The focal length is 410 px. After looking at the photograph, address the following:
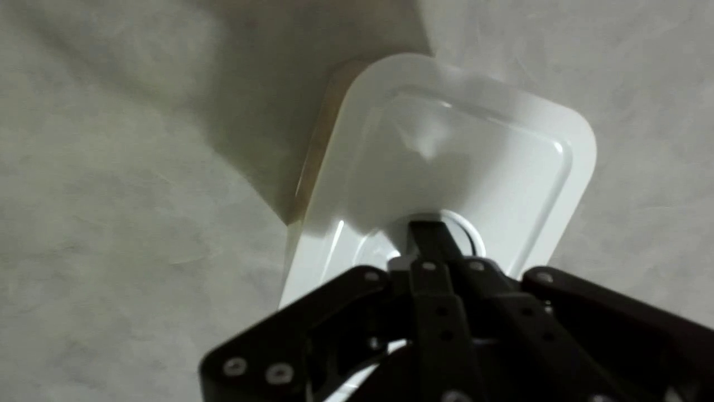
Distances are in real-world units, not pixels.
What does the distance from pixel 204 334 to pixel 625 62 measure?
16.27 inches

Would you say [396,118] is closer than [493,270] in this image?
No

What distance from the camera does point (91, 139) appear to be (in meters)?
0.29

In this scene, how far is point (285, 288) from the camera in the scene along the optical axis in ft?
0.54

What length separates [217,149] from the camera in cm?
30.5

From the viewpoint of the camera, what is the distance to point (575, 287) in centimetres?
11.5

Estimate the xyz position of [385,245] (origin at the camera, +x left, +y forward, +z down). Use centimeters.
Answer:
(-1.1, 16.6, 1.7)

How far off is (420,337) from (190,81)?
262 mm

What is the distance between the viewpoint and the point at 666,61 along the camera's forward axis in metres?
0.32

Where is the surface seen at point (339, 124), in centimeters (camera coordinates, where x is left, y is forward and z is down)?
(0.7, 14.3, -2.7)

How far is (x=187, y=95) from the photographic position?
0.29m

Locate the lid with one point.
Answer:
[502,151]

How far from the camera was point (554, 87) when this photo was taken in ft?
1.04

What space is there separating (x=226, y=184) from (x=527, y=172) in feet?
0.75

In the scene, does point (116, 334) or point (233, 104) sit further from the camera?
point (116, 334)

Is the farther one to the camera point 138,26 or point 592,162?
point 138,26

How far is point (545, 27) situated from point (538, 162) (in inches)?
7.49

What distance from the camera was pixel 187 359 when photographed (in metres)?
0.37
